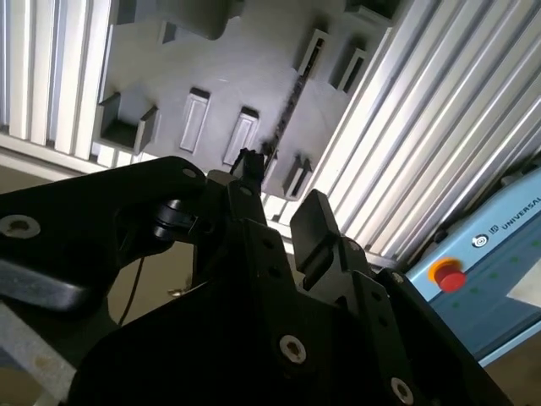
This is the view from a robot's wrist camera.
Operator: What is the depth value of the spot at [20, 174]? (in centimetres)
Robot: Its depth is about 34.0 cm.
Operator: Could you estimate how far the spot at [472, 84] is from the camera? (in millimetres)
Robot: Maybe 306 mm.
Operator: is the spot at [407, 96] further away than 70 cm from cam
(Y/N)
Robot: N.
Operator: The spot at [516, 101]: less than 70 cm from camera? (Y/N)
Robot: Y.
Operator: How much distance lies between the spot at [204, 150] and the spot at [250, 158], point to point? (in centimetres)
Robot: ~19.1 cm
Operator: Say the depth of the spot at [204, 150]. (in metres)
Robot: Maybe 0.321 m.
